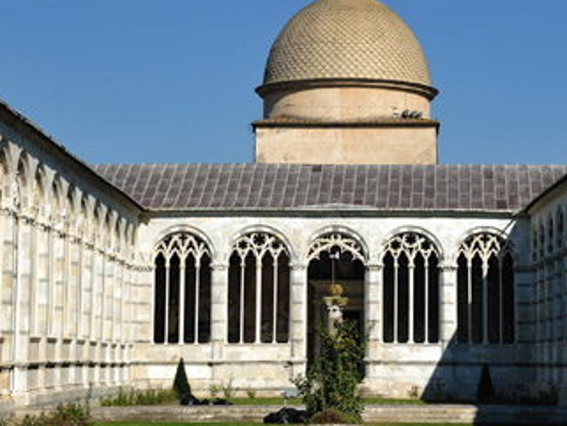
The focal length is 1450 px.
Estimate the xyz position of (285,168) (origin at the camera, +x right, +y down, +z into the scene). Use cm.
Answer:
(7, -176, 5807)

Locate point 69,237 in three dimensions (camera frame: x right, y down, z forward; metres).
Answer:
(-6.13, 0.71, 42.10)

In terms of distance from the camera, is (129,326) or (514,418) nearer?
(514,418)

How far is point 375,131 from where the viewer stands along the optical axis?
6309cm

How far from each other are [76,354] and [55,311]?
3.05 meters

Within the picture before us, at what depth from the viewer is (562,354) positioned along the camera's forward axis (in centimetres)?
4886

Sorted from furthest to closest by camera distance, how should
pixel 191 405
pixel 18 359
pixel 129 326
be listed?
pixel 129 326, pixel 191 405, pixel 18 359

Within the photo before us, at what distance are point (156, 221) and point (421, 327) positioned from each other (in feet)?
37.8

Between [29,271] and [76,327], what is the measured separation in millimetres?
6679

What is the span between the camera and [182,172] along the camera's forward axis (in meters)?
57.9

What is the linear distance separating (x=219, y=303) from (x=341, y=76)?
1340 cm

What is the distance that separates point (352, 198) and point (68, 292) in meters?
16.8

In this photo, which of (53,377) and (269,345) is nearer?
(53,377)

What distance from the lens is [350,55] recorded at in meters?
63.5

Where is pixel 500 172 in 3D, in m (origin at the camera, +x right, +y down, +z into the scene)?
(8.72, -1.63, 58.02)

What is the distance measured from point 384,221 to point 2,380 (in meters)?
23.7

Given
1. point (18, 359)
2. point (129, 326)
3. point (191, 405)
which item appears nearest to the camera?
point (18, 359)

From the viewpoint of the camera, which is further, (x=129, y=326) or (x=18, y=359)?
(x=129, y=326)

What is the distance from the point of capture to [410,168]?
5823 centimetres

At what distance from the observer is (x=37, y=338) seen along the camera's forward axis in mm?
37730

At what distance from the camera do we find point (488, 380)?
5103 cm

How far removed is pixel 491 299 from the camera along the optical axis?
57.6m

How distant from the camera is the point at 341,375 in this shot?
95.7 feet
